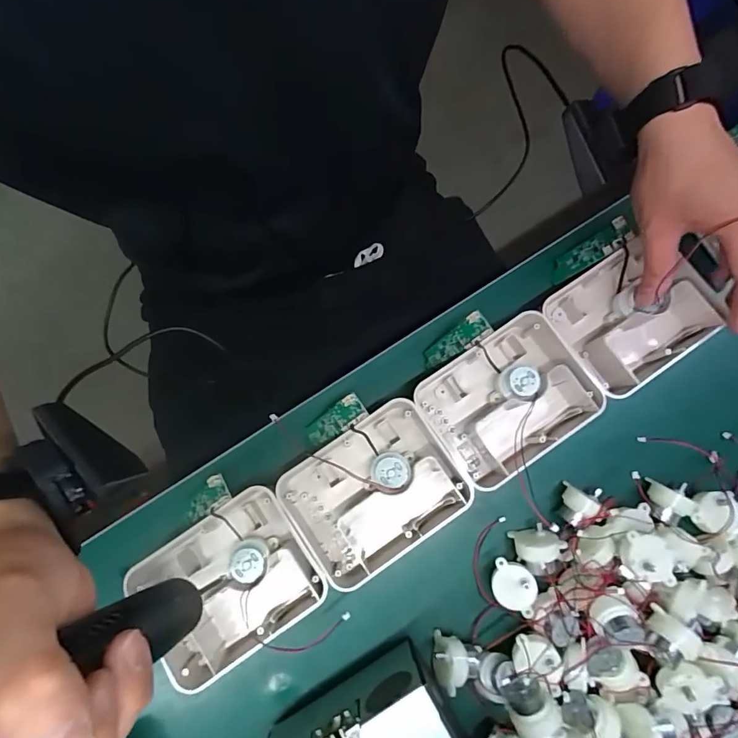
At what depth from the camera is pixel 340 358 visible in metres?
0.494

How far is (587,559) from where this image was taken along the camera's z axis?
13.50 inches

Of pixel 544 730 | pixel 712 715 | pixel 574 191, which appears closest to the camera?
pixel 544 730

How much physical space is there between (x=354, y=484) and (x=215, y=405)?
0.674 ft

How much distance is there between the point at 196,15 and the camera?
257 mm

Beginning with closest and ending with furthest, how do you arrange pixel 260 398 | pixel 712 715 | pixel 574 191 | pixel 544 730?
pixel 544 730, pixel 712 715, pixel 260 398, pixel 574 191

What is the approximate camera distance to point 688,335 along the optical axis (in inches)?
15.48

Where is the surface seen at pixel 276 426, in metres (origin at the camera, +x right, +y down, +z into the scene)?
(-0.082, 0.051, 0.390)

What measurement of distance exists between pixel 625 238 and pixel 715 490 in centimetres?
21.3

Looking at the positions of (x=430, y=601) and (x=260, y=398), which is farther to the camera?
(x=260, y=398)

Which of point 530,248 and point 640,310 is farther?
point 530,248

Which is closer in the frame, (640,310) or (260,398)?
(640,310)

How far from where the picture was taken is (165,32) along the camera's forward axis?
0.839 ft

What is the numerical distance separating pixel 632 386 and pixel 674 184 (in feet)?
0.476

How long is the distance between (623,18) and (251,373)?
1.429 feet

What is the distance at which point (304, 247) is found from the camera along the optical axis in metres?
0.415

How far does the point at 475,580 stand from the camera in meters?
0.365

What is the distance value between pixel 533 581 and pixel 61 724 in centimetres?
30.5

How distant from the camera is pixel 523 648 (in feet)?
1.013

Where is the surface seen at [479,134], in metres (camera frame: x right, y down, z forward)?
(0.286, -0.611, 1.215)

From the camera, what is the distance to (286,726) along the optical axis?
0.323 meters

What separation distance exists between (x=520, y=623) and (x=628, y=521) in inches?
4.43

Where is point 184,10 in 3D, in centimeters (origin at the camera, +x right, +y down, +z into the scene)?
(-10.4, -19.9, 25.4)
